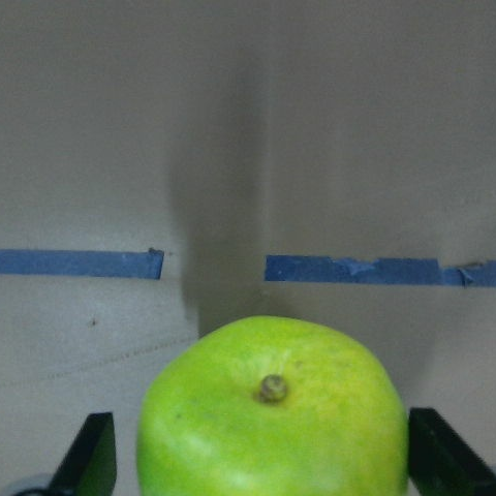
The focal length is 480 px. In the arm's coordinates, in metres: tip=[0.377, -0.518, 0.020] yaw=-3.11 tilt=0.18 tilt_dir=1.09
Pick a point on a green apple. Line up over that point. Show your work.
Green apple: pixel (276, 407)
Spot straight below the gripper: (258, 381)
Offset right in the picture ≈ 0.006 m
Offset up in the picture ≈ 0.023 m (measured parallel to the ground, though from here the point appears below the landing spot)
Picture right, in the arm's axes = (cos(yaw), sin(yaw)) = (cos(-3.11), sin(-3.11)) = (-1.000, -0.032)
Picture up, in the arm's axes = (-sin(yaw), cos(yaw)) = (0.032, -1.000)
Move = offset right × picture right + offset up × picture up = 0.006 × (-1.000, -0.032) + 0.023 × (0.032, -1.000) = (-0.005, -0.023) m
Target = tip + move = (0.377, -0.518) + (-0.005, -0.023) = (0.372, -0.541) m
Length of the move = √((-0.005)² + (-0.023)²) = 0.024 m
Already lined up (within 0.02 m)? 0.024 ≥ 0.02, so no
